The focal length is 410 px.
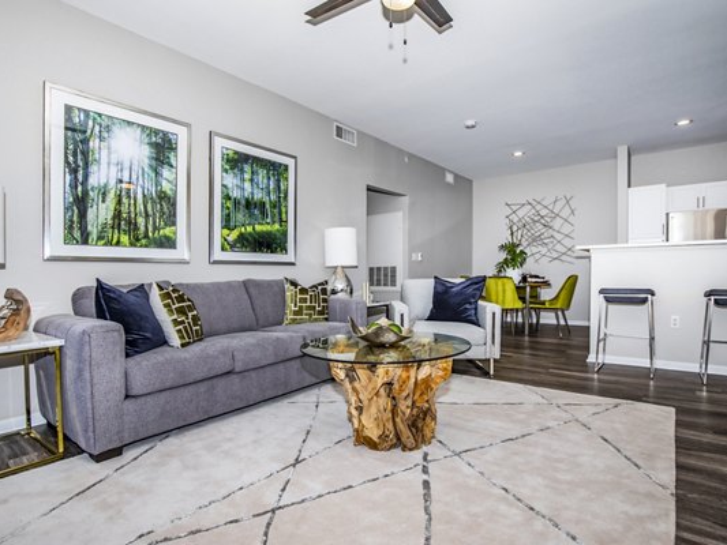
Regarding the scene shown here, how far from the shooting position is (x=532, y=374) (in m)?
3.72

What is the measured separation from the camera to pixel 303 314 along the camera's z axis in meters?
3.59

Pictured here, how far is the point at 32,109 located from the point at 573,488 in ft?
11.8

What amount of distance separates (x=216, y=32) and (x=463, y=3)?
1.80 metres

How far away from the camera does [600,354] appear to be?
14.1 ft

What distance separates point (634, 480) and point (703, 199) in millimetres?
5503

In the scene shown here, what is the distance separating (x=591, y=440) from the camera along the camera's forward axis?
2253mm

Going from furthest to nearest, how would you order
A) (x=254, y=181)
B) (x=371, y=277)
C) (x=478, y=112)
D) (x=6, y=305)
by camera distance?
(x=371, y=277) > (x=478, y=112) > (x=254, y=181) > (x=6, y=305)

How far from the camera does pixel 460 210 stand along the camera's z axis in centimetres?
768

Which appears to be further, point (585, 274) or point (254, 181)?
point (585, 274)

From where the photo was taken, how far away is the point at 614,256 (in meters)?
4.30

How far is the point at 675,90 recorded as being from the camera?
4159mm

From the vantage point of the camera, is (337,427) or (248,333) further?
(248,333)

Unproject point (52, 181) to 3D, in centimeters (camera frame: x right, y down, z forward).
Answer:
(-197, -57, 258)

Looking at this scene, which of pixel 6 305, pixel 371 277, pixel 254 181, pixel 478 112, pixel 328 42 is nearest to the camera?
pixel 6 305

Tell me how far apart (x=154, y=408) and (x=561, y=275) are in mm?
6745

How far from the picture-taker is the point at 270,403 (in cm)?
288

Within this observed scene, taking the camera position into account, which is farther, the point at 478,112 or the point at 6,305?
the point at 478,112

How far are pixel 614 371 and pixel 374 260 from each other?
373 centimetres

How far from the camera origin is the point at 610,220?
22.0 feet

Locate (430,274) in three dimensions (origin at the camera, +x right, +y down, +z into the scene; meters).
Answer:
(1.10, 0.03, 6.74)

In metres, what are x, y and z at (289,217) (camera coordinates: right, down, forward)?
(-0.76, -0.57, 4.21)

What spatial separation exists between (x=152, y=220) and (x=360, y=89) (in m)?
2.32
